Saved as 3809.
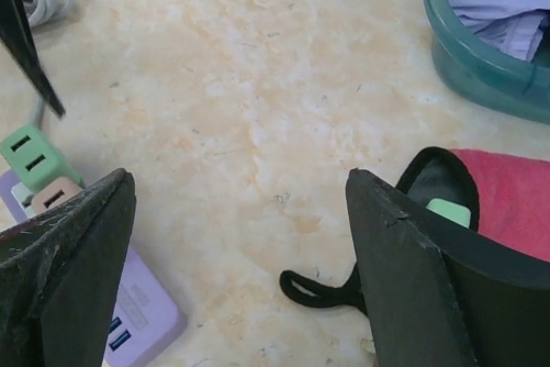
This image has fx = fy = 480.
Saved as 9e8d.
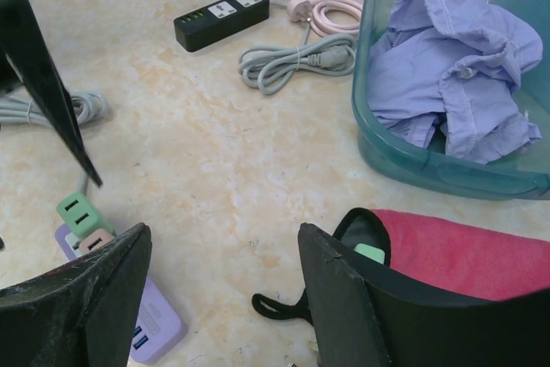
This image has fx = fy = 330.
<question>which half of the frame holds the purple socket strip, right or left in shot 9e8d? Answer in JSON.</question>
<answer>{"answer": "left"}</answer>
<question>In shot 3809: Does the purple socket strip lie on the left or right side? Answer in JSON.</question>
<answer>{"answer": "left"}</answer>
